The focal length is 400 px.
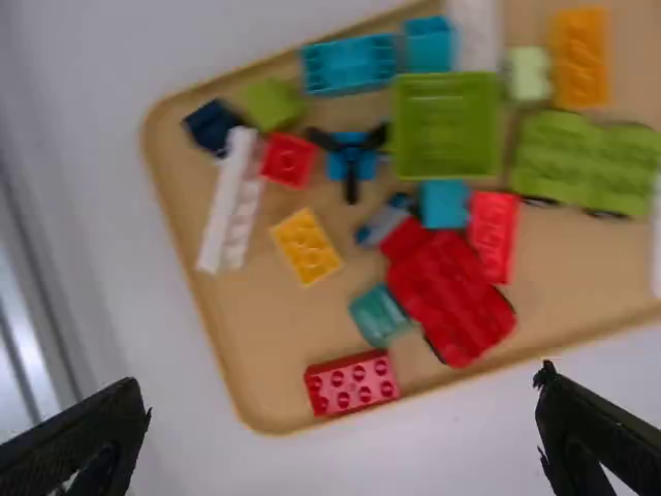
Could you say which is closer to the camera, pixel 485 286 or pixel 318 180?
pixel 485 286

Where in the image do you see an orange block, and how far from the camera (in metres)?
(580, 58), 0.262 metres

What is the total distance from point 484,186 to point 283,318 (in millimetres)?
178

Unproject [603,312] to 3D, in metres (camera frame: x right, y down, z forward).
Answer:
(0.195, 0.045, 0.295)

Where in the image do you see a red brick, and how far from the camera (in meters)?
(352, 383), 0.287 meters

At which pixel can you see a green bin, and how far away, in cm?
[445,123], 26.5 cm

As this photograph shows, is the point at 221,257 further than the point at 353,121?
No

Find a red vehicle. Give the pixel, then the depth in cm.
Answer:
[454, 300], 26.7 cm

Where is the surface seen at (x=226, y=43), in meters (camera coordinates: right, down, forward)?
(-0.084, -0.155, 0.298)

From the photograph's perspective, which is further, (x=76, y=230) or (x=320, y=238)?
(x=76, y=230)

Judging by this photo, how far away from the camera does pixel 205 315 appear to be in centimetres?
30.2

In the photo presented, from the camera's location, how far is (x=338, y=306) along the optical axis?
304 millimetres

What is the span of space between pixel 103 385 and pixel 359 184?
0.850 ft

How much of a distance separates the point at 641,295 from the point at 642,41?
0.18m

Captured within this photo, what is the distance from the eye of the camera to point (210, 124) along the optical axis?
27.2 centimetres

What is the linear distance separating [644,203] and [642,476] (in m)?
0.26

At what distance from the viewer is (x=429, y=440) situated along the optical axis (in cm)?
31.1

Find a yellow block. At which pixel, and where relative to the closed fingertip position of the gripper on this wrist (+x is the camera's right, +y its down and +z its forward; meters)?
(306,245), offset (-0.023, -0.039, 0.184)

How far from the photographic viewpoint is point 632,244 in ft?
0.95

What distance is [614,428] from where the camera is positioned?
0.07 meters

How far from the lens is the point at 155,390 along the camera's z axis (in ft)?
1.05

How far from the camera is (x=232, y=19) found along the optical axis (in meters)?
0.30
